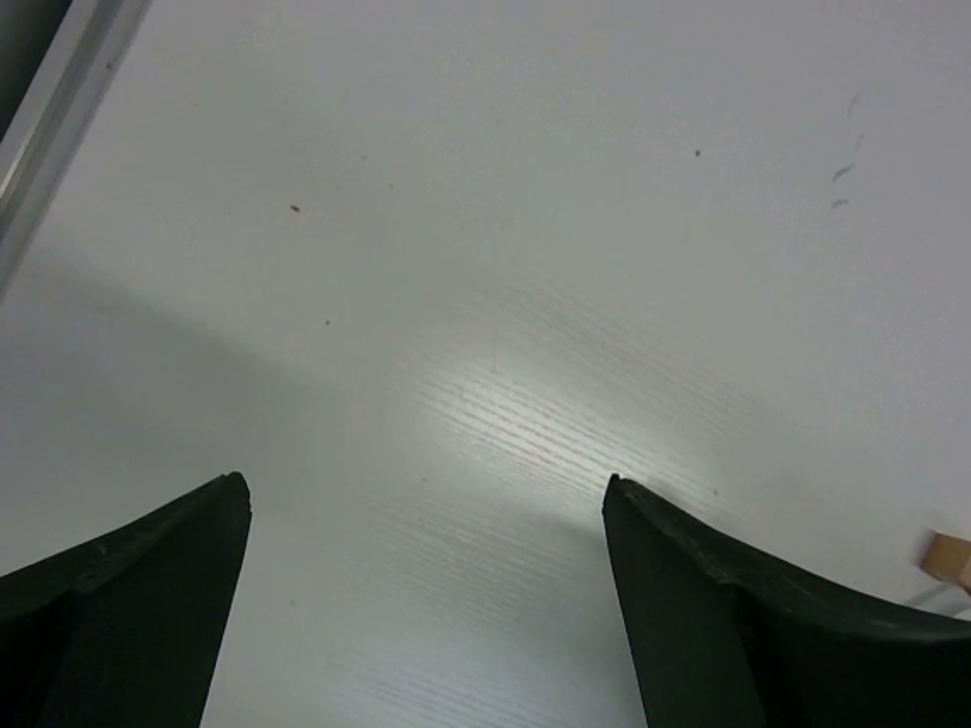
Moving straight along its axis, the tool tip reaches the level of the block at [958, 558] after 10.0 cm.
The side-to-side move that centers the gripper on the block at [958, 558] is 30.8 cm to the right.
